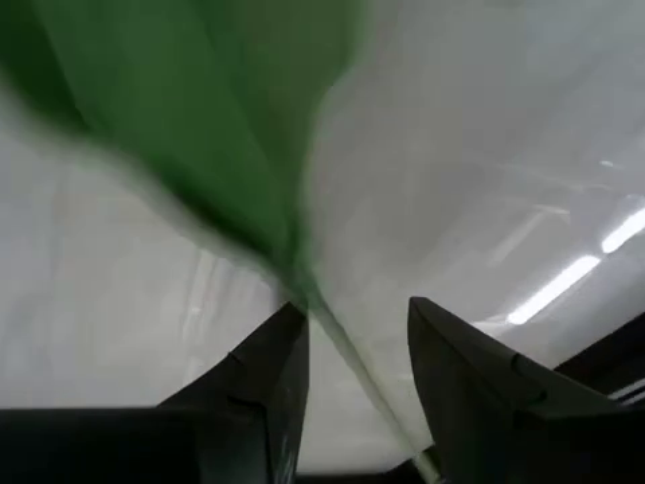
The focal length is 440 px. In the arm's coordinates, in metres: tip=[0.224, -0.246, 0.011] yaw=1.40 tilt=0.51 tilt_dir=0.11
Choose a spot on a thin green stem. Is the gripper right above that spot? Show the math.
Thin green stem: pixel (346, 355)
Going straight down, the gripper lands at: (347, 265)
Gap right in the image ~ 0.003 m
Gap up in the image ~ -0.053 m
Image right, in the arm's axes = (cos(yaw), sin(yaw)) = (cos(1.40), sin(1.40)) = (0.170, 0.985)
Image up, in the arm's axes = (-sin(yaw), cos(yaw)) = (-0.985, 0.170)
Move = gap right * image right + gap up * image up = 0.003 * (0.170, 0.985) + (-0.053) * (-0.985, 0.170) = (0.053, -0.006) m
New position = tip + move = (0.224, -0.246) + (0.053, -0.006) = (0.277, -0.252) m
Length of the move = sqrt(0.053**2 + (-0.006)**2) = 0.053 m
Lined up (within 0.02 m)? 0.053 >= 0.02, so no
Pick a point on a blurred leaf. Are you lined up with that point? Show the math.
Blurred leaf: pixel (192, 123)
Going straight down, the gripper lands at: (347, 265)
Gap right in the image ~ -0.032 m
Gap up in the image ~ 0.047 m
Image right, in the arm's axes = (cos(yaw), sin(yaw)) = (cos(1.40), sin(1.40)) = (0.170, 0.985)
Image up, in the arm's axes = (-sin(yaw), cos(yaw)) = (-0.985, 0.170)
Move = gap right * image right + gap up * image up = -0.032 * (0.170, 0.985) + 0.047 * (-0.985, 0.170) = (-0.052, -0.024) m
New position = tip + move = (0.224, -0.246) + (-0.052, -0.024) = (0.172, -0.270) m
Length of the move = sqrt((-0.052)**2 + (-0.024)**2) = 0.057 m
Lined up (within 0.02 m)? 0.057 >= 0.02, so no
